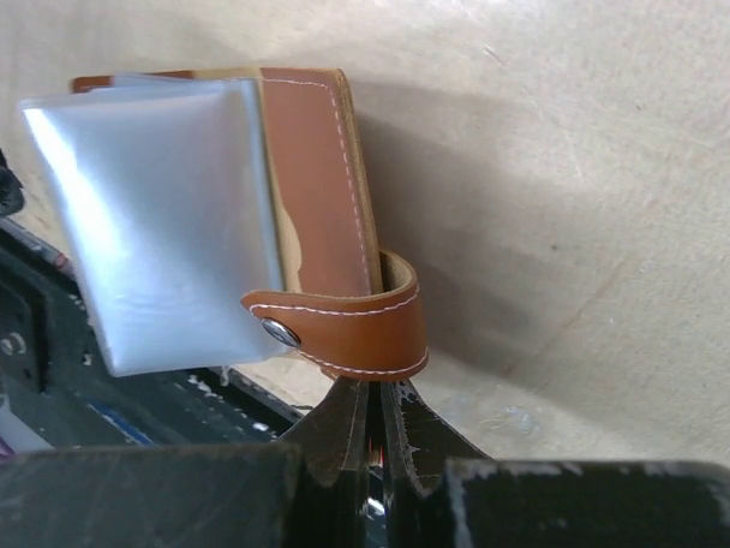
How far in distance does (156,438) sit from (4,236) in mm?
143

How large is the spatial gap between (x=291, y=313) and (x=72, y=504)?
3.25 inches

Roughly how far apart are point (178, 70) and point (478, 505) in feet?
0.623

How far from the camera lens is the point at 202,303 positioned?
174 millimetres

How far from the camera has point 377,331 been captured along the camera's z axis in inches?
4.31

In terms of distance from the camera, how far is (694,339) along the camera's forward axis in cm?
12.5

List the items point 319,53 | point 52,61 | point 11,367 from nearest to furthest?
point 319,53
point 52,61
point 11,367

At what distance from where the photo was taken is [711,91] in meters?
0.108

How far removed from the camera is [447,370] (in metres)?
0.168

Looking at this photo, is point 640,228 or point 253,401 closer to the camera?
point 640,228

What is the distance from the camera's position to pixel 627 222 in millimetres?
125

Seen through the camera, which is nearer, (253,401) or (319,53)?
(319,53)

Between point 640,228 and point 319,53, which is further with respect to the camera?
point 319,53

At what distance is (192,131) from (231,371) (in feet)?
0.361

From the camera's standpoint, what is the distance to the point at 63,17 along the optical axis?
0.683ft

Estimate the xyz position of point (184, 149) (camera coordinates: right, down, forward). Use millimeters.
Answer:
(-55, -38, 161)

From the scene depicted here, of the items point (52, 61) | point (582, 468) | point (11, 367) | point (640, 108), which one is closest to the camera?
point (582, 468)

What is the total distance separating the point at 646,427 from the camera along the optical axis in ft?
0.455

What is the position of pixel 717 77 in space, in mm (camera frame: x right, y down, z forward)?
(74, -41, 107)

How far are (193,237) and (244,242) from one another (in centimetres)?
1.6

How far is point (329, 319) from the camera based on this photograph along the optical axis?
0.362ft

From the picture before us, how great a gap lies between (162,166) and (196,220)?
1.9cm

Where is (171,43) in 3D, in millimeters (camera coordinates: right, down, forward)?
(-67, -79, 183)
